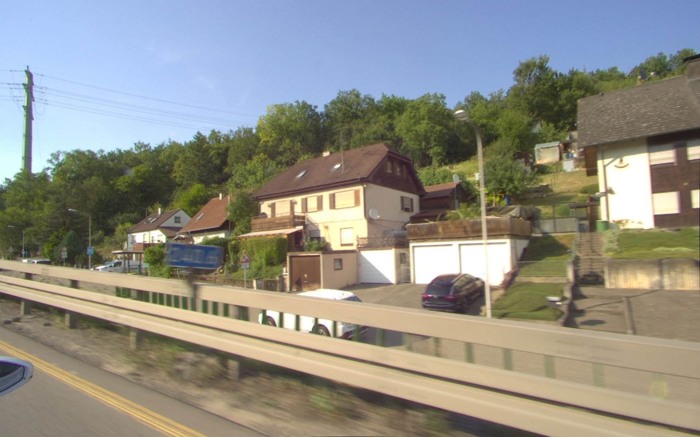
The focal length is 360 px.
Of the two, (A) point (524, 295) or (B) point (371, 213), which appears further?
(B) point (371, 213)

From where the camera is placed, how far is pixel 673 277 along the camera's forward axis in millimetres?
14739

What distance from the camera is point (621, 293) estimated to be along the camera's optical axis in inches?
592

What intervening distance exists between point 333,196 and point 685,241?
2110 centimetres

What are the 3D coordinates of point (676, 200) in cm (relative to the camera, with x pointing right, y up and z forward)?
(1931, 139, 2117)

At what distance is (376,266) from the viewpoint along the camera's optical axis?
24.2m

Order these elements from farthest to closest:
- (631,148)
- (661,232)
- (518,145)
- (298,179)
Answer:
(518,145), (298,179), (631,148), (661,232)

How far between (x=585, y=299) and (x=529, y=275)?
3314 mm

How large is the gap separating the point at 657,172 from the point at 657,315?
13.3 metres

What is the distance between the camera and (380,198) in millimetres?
27932

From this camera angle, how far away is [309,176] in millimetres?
31686

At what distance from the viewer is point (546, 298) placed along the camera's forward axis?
1440 cm

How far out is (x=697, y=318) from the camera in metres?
12.1

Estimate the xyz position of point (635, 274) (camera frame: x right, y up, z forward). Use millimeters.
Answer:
(12279, -2052, 15429)

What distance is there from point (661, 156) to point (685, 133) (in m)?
1.57

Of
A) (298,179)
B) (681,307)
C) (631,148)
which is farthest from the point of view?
(298,179)

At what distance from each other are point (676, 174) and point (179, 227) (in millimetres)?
55664

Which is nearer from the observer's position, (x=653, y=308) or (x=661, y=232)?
(x=653, y=308)

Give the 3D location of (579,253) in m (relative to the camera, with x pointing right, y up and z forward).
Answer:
(13.23, -1.56, 20.71)

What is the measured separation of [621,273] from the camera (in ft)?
51.5

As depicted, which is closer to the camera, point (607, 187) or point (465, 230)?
point (465, 230)

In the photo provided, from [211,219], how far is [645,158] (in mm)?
39670

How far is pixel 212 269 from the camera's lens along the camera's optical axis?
406 centimetres
